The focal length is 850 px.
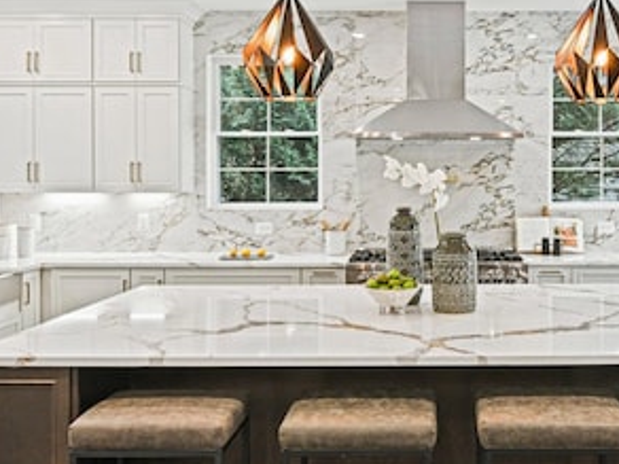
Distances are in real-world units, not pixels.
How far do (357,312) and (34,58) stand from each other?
12.7 feet

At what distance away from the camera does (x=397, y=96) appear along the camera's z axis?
6327 mm

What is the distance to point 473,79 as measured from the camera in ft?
20.6

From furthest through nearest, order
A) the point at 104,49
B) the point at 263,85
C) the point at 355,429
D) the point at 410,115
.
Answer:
the point at 104,49 > the point at 410,115 > the point at 263,85 > the point at 355,429

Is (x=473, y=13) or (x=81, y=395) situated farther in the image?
(x=473, y=13)

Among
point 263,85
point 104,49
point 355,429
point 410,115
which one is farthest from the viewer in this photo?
point 104,49

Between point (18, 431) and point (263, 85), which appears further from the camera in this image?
point (263, 85)

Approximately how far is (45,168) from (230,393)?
148 inches

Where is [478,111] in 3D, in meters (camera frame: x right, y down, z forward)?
(1.04, -0.75, 5.14)

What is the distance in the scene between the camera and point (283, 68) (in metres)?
3.48

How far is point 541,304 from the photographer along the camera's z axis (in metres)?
3.44

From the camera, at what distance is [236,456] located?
3.15 meters

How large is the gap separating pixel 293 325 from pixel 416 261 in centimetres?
80

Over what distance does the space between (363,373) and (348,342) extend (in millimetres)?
364

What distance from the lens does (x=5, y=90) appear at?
626cm

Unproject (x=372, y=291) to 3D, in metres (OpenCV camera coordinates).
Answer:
(0.24, 0.23, 3.26)

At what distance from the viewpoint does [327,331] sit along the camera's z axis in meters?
2.97

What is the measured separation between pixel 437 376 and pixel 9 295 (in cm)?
348

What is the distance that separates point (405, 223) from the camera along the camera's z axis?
11.9ft

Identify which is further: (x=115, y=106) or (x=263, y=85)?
(x=115, y=106)

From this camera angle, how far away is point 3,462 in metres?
2.87

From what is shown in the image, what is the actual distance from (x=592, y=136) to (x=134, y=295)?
3.85 metres

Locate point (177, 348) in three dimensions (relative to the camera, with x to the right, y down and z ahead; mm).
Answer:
(-402, 360, 2758)
